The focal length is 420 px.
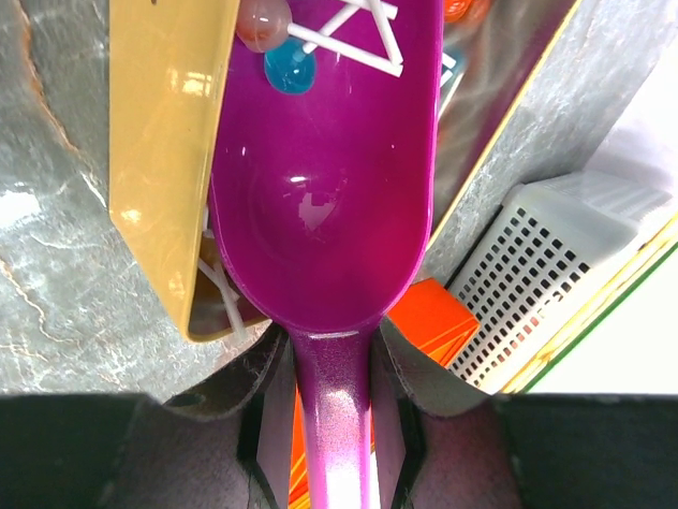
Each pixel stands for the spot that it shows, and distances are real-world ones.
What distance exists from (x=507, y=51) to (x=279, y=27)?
84 millimetres

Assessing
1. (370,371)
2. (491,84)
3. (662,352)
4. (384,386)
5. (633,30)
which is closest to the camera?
(384,386)

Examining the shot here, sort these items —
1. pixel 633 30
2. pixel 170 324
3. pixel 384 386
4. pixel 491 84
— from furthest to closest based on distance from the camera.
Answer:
pixel 633 30
pixel 170 324
pixel 491 84
pixel 384 386

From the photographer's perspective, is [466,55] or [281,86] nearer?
[281,86]

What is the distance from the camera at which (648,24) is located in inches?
12.71

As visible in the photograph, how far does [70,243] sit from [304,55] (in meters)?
0.09

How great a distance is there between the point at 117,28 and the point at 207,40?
0.141 feet

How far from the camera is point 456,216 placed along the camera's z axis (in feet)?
1.08

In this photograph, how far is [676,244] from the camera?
365 mm

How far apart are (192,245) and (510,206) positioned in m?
0.34

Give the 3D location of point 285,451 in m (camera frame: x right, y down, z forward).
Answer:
(-0.012, 0.046, 0.098)

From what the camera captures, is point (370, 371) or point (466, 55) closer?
point (370, 371)

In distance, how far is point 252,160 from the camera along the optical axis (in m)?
0.12

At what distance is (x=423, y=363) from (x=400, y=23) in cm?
9.3

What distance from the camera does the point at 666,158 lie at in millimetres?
449

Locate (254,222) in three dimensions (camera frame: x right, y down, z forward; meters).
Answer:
(-0.024, -0.009, 0.121)

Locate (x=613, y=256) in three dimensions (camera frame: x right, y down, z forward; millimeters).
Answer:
(195, 1, 296)

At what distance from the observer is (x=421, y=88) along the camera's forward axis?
11.9 cm

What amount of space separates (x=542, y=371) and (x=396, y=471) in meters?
0.48

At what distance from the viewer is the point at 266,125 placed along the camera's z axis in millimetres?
123

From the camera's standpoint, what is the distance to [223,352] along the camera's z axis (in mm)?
233

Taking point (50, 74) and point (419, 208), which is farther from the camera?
point (419, 208)

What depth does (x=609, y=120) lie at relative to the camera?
43.6 centimetres
